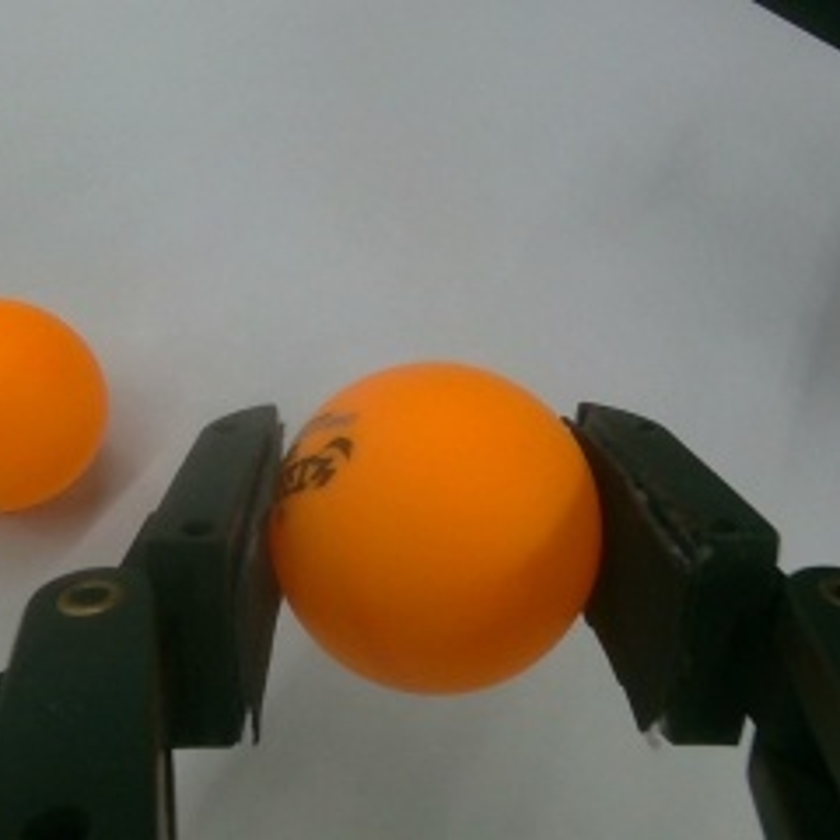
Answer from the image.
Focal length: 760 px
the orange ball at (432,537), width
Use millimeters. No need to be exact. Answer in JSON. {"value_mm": 34}
